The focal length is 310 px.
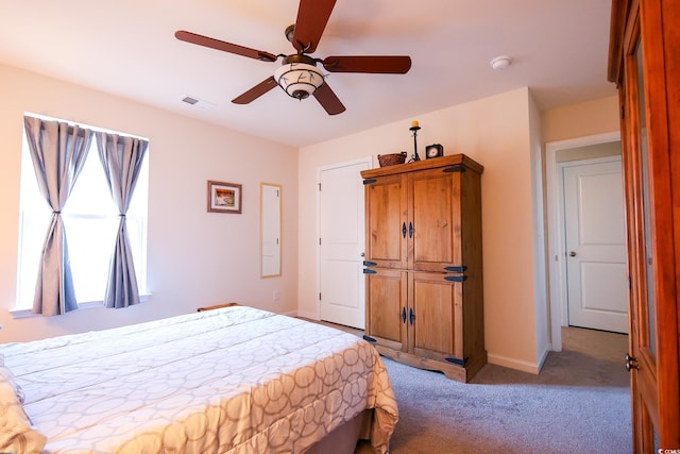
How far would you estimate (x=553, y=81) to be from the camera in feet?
8.63

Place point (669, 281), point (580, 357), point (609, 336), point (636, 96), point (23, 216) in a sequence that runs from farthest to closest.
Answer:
1. point (609, 336)
2. point (580, 357)
3. point (23, 216)
4. point (636, 96)
5. point (669, 281)

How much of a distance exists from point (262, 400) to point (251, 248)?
2977 mm

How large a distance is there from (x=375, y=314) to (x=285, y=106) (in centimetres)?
228

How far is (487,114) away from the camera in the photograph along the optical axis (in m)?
2.98

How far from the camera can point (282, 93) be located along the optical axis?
9.36ft

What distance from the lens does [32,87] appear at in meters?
2.50

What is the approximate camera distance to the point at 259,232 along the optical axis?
13.4 feet

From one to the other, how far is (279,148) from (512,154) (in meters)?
2.94

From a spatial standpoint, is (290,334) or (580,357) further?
(580,357)

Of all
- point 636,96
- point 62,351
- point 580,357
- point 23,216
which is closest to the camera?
point 636,96

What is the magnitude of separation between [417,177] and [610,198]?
9.00ft

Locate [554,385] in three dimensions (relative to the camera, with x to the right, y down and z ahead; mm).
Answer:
(1694, 1253, 2438)

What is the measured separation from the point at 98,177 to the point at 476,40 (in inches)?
133

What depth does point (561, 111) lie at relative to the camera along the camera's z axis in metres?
3.17

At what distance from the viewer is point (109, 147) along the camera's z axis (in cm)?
284

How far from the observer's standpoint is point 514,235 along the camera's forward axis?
2812 mm

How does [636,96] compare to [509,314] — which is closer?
[636,96]

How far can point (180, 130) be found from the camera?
11.0 feet

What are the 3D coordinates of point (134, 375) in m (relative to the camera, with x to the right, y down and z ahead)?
(-0.85, 0.61, 1.27)

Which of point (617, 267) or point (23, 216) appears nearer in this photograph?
point (23, 216)

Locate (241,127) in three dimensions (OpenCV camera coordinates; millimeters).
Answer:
(-1193, -1212, 3738)

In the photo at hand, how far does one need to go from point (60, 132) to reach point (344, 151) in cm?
287
